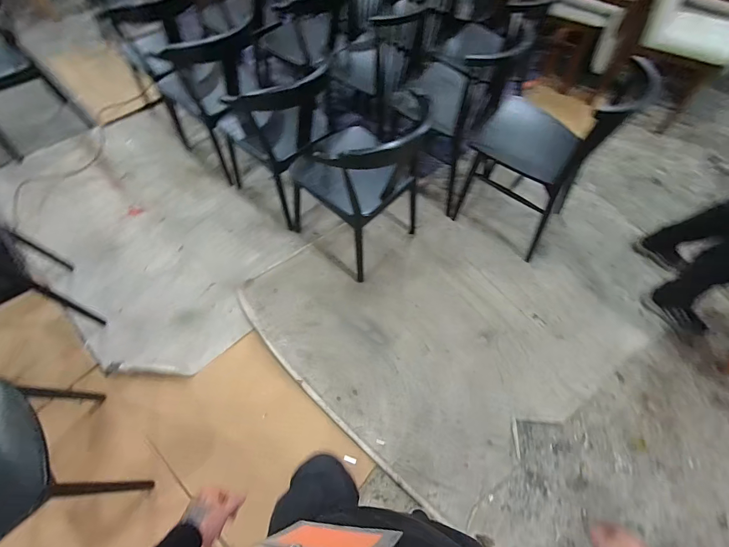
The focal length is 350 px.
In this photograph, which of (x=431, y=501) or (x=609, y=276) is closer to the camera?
(x=431, y=501)

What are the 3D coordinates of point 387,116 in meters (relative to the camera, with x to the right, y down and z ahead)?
(0.121, -0.847, 1.858)

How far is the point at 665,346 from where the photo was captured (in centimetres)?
150.8

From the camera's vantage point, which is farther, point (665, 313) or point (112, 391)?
point (665, 313)

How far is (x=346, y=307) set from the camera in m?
1.60

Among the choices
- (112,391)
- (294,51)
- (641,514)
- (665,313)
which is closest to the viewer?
(641,514)

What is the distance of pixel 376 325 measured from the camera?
1.56 metres

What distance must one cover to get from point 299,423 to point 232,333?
505mm

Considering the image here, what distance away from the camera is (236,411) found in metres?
1.36

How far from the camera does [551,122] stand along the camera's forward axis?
1.53m

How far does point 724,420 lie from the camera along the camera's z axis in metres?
1.35

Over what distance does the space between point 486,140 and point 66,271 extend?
2174 millimetres

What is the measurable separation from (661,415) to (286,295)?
1.62m

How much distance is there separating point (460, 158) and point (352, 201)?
0.66 metres

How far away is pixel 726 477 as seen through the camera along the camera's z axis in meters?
1.27

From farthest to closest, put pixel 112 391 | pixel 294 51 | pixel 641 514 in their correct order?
pixel 294 51 → pixel 112 391 → pixel 641 514

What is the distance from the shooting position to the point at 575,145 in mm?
1422

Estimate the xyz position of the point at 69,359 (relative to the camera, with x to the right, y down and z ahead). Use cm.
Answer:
(-126.2, 36.9, 147.5)

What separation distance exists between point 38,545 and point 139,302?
0.91 meters

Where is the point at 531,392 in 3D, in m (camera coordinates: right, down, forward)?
(0.676, 0.482, 1.397)

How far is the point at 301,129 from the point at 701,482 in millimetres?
2052

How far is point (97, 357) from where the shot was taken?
1473mm

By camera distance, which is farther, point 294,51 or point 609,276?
point 294,51
